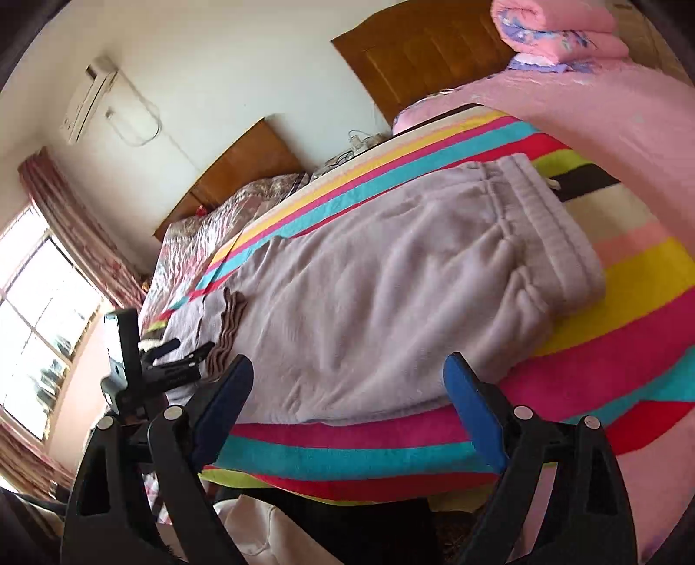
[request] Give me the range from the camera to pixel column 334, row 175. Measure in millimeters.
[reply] ~533 mm
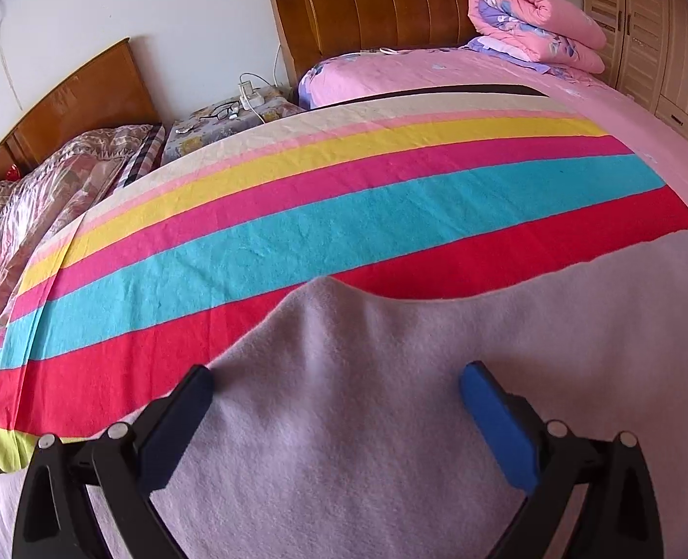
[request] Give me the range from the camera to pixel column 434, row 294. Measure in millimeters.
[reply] ~140 mm
